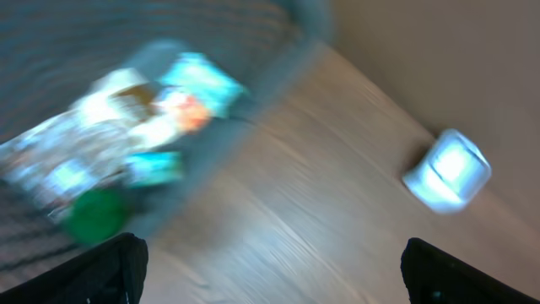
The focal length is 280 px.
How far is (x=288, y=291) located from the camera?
0.48 metres

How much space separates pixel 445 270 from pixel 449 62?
21.45 inches

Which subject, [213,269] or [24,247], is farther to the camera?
[213,269]

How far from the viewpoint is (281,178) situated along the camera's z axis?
20.76 inches

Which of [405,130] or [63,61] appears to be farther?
[405,130]

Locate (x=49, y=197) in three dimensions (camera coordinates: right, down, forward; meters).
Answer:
(-0.321, 0.064, 0.392)

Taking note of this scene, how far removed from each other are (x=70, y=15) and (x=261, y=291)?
0.49 m

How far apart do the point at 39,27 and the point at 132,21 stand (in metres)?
0.13

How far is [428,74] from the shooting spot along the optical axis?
0.54 metres

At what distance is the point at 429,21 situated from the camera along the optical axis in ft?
1.54

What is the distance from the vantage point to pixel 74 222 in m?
0.35

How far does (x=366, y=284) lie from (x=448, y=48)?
453 mm

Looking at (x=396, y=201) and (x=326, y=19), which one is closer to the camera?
(x=396, y=201)

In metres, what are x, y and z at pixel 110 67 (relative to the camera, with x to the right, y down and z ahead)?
(-0.263, -0.138, 0.444)

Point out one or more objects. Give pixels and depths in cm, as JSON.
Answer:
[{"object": "scanner", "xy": [446, 169], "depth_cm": 52.8}]

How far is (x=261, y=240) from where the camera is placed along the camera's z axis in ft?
1.61

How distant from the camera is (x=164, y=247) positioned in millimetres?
455

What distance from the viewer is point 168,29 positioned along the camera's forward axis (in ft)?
1.52
